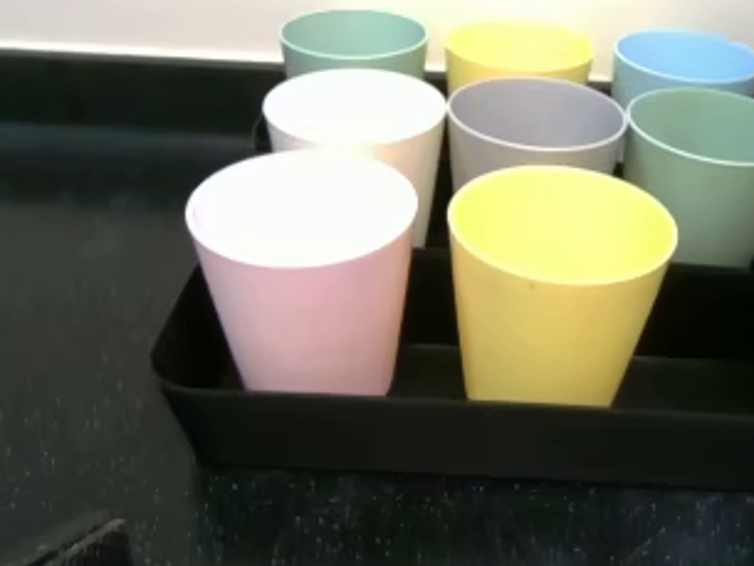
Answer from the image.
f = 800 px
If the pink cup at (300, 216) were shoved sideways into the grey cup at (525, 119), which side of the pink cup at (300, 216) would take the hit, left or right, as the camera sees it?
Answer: right
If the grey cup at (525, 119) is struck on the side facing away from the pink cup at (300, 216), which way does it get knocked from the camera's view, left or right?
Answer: left
